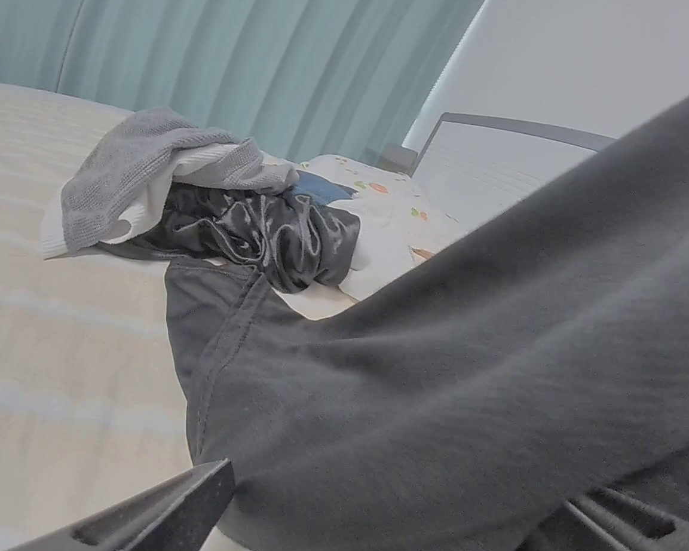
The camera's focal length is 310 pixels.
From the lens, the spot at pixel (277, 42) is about 123.0 centimeters away.
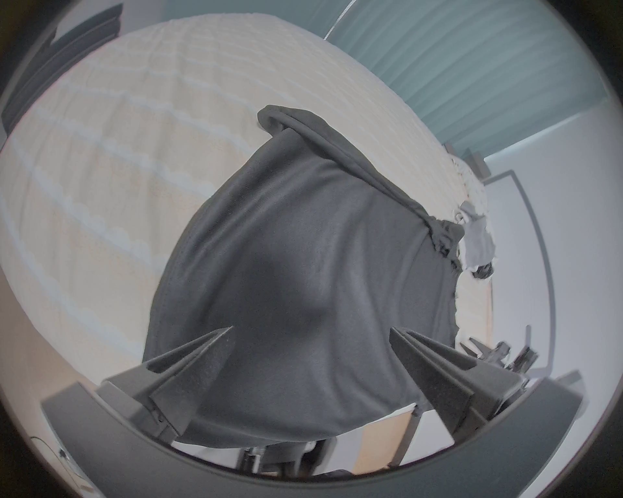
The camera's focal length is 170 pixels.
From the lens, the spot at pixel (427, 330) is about 26.6 centimeters away.
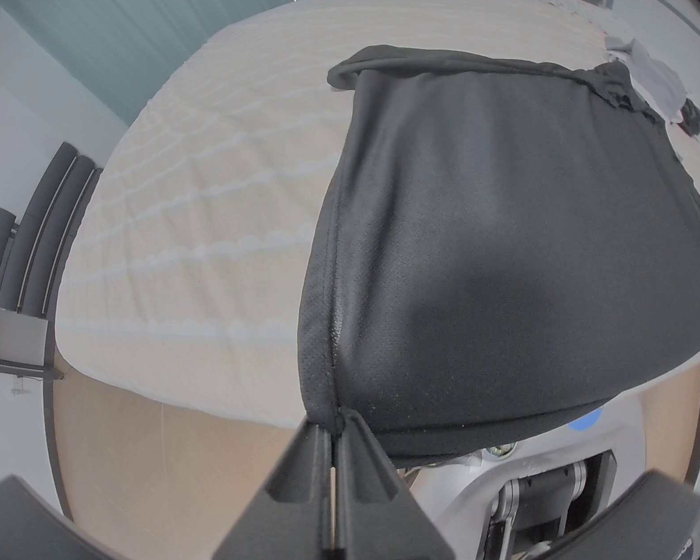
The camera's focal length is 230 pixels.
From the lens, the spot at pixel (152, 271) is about 19.9 centimeters away.
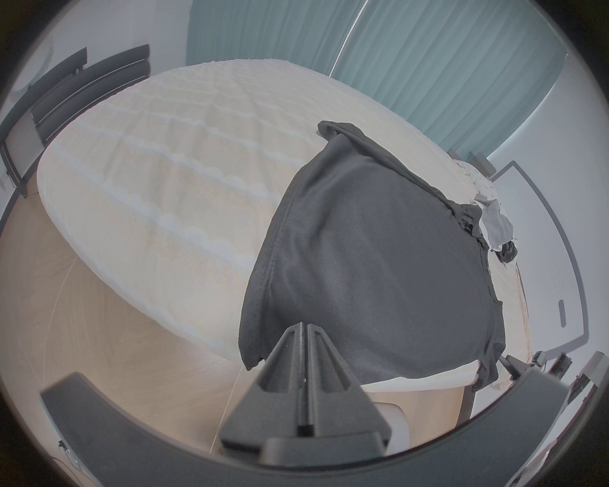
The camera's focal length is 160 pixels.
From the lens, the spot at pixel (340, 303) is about 14.2 centimeters away.
